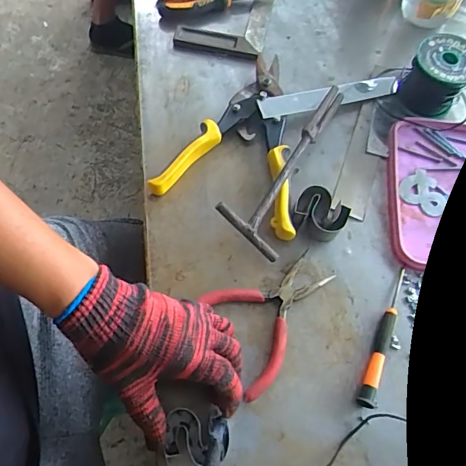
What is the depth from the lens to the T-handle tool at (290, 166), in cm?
49.4
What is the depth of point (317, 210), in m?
0.458
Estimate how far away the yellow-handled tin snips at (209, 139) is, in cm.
51.6
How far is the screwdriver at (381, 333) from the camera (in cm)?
42.8
